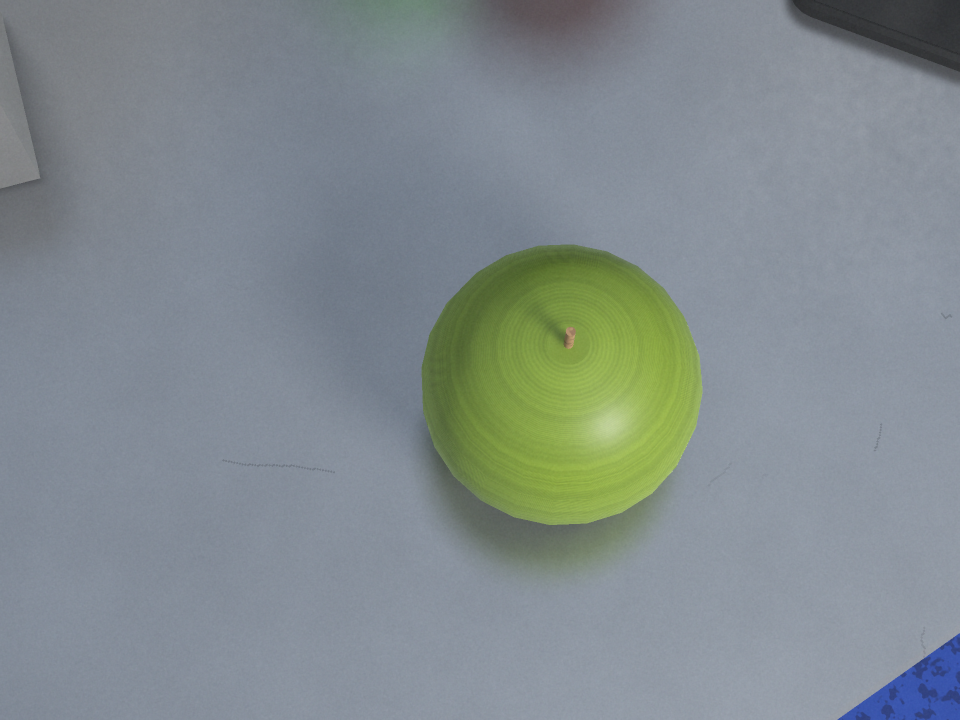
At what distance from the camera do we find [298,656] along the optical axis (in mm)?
509

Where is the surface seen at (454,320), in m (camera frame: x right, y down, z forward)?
(-0.007, -0.010, 0.479)

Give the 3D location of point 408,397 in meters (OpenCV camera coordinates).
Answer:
(-0.021, 0.011, 0.533)

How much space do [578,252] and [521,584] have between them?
10.0 cm

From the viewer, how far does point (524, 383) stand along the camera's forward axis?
462 millimetres

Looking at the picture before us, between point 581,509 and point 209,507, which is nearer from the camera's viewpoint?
point 581,509

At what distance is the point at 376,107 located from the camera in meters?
0.562

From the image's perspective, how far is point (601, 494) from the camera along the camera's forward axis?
0.474 metres

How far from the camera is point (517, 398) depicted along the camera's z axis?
1.519 feet

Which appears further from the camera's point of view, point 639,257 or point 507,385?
point 639,257

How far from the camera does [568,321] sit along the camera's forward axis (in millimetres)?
466

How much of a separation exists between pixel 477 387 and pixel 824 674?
134 millimetres

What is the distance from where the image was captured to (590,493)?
47.2cm

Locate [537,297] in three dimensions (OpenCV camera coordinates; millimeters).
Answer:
(15, -16, 470)

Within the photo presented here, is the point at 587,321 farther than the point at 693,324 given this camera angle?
No

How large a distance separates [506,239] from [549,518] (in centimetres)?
10.3

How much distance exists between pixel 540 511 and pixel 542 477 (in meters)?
0.015

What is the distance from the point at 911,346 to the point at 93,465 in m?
0.245

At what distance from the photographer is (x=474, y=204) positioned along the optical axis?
552mm

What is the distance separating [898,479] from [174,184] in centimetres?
23.5

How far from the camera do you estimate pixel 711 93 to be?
0.565m
